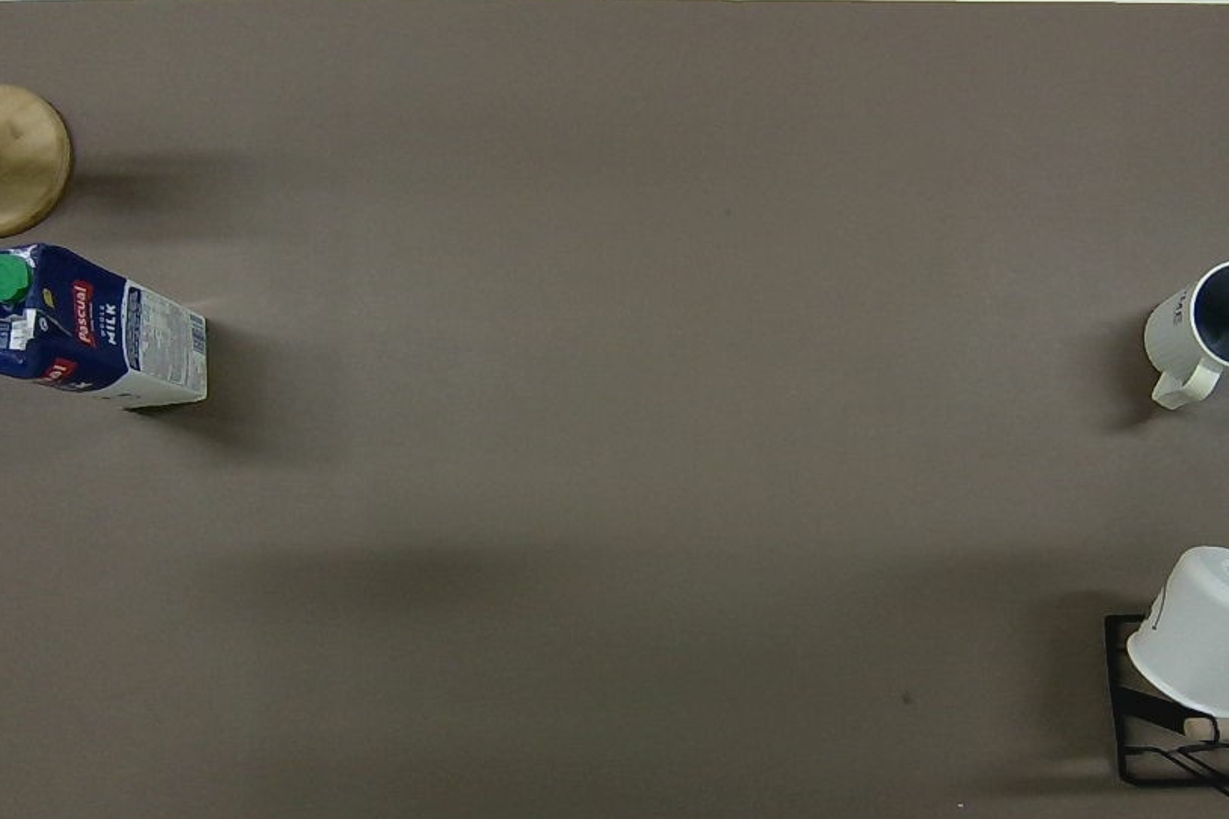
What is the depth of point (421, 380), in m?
0.86
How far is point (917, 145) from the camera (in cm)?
88.3
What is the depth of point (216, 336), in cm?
86.2
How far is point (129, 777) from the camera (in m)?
0.81
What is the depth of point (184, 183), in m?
0.88
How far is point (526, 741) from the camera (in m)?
0.83
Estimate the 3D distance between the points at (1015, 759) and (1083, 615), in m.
0.13
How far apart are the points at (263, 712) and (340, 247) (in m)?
0.39
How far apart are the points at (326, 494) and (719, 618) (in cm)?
33.8
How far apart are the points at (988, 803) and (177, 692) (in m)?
0.65
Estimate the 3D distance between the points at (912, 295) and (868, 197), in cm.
9.2
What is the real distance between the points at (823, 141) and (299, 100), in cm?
45.0
